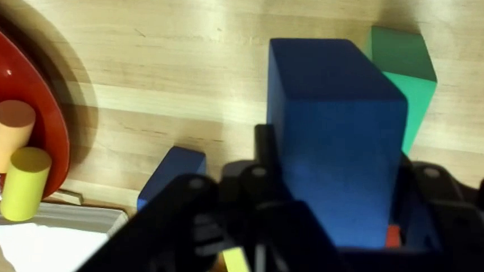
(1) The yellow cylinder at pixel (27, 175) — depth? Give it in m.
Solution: Around 0.40 metres
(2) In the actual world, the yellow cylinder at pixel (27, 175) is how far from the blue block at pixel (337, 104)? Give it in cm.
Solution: Around 37 centimetres
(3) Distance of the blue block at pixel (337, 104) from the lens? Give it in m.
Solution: Around 0.12 metres
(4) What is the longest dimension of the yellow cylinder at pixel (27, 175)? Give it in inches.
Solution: Around 3 inches
